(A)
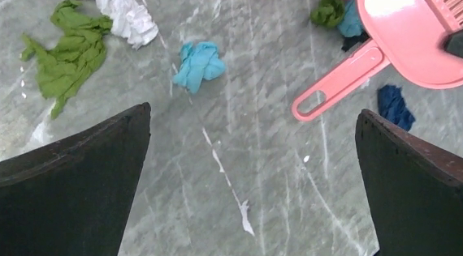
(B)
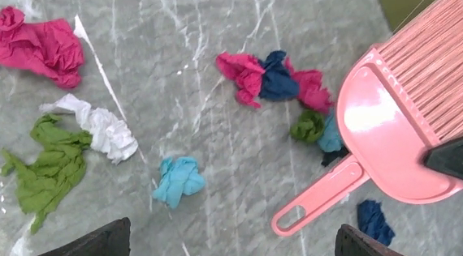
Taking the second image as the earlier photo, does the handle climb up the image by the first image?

Yes.

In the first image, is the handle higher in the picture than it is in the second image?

Yes.

